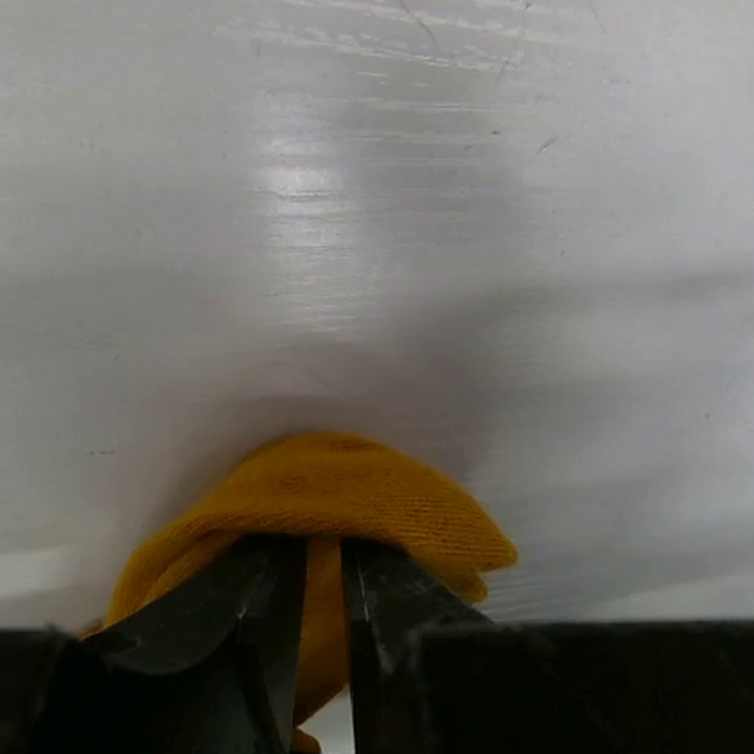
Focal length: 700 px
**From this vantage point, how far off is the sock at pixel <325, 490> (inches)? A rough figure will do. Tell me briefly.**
About 5 inches from the camera.

